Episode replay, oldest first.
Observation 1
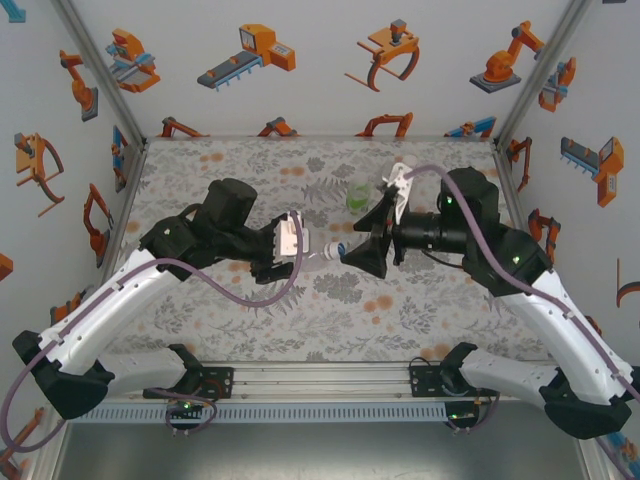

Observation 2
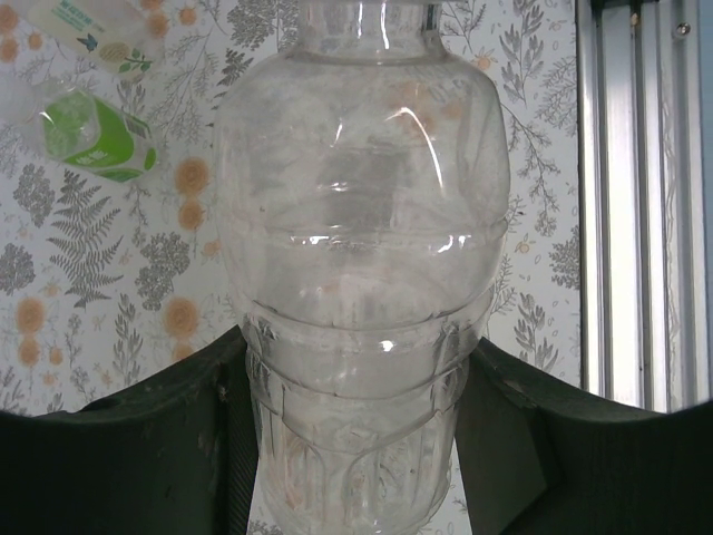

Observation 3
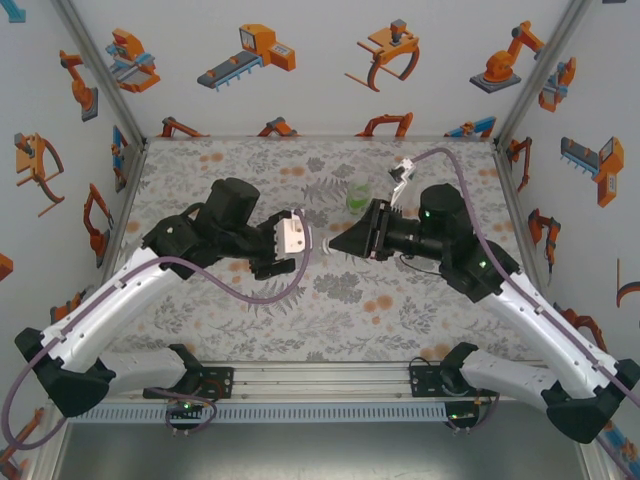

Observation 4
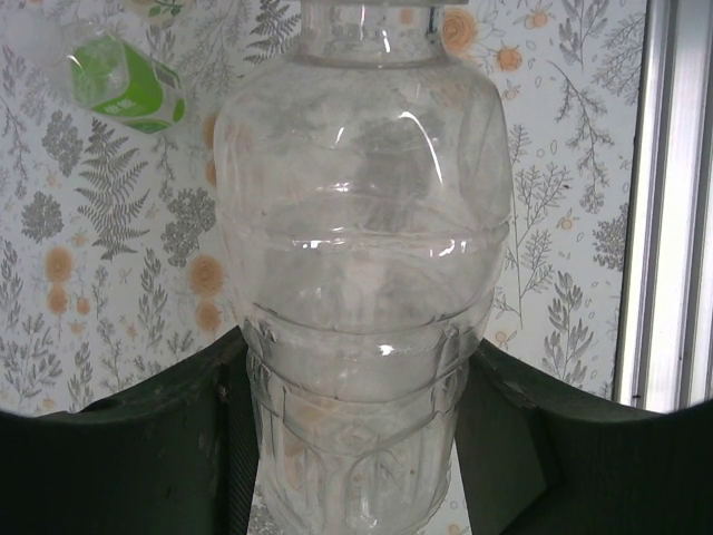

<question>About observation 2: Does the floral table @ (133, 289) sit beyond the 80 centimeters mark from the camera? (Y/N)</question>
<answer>N</answer>
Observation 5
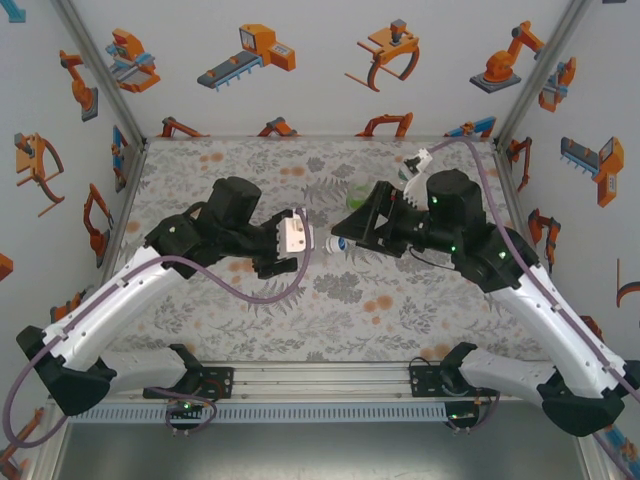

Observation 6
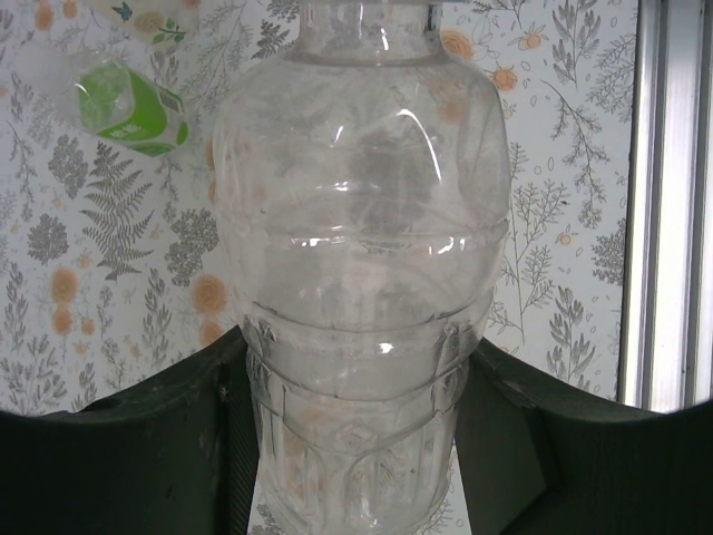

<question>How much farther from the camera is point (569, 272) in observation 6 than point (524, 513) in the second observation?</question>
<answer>28.2 centimeters</answer>
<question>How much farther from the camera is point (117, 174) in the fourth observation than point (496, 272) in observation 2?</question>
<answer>9.1 centimeters</answer>
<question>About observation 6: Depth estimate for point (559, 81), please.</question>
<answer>36.2 centimeters</answer>
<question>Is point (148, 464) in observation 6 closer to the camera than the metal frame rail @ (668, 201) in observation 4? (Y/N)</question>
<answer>Y</answer>
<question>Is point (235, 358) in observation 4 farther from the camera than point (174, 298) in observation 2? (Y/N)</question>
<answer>N</answer>
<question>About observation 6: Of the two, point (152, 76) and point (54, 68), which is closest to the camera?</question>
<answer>Point (54, 68)</answer>
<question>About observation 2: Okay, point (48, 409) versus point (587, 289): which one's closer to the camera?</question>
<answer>Point (587, 289)</answer>
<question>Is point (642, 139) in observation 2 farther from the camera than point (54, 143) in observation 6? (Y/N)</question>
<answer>N</answer>
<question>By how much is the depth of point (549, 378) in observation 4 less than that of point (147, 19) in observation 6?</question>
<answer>32.1 centimeters</answer>
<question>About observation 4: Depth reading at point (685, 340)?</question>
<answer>33.6 centimeters</answer>
